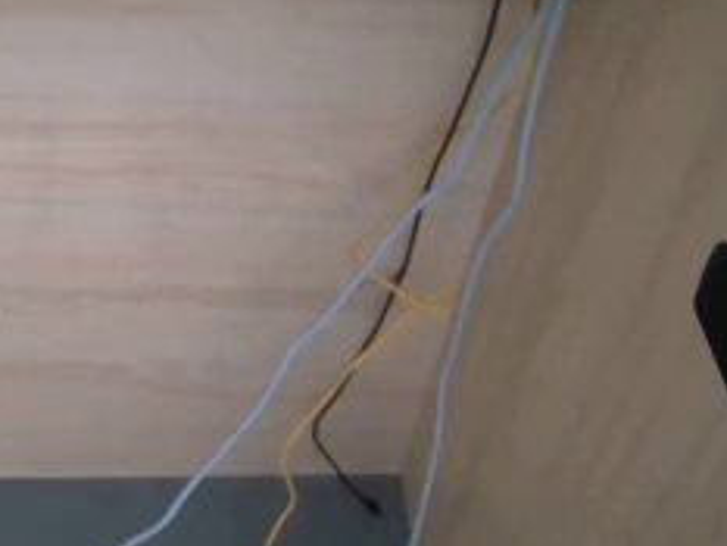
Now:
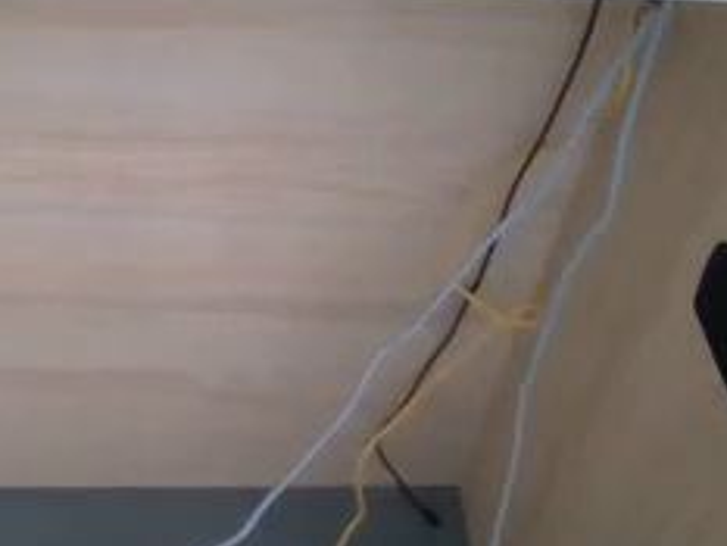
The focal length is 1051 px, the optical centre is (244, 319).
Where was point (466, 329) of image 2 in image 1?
[391, 317]
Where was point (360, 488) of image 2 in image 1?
[289, 477]
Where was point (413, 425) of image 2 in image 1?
[346, 414]
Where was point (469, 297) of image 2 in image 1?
[391, 286]
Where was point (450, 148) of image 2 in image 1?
[364, 134]
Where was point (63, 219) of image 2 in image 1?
out of view
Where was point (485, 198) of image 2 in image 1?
[402, 184]
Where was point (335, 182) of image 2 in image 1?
[251, 169]
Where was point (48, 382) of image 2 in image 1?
out of view
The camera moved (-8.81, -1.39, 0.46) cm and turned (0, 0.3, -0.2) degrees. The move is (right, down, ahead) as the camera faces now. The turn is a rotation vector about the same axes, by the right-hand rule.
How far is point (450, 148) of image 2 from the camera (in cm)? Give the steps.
In image 1: (364, 134)
Lens distortion: small
With the camera's turn undone = (364, 134) rotated by (0, -0.3, 0.2) degrees = (359, 135)
Parallax in x = 359 − 450 = -91 px
Pixels from centre = 359 − 244 = 115 px
Depth = (focal length × move right − pixels from centre × move ahead) ÷ parallax = (1051 × (-8.81) − 115 × 0.46) ÷ (-91) = (-9259.31 − 52.9) ÷ (-91) = -9312.21 ÷ (-91) = 102.3 cm
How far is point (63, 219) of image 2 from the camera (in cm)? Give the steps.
In image 1: out of view, so can't triangulate
Estimated depth ≈ 106.5 cm
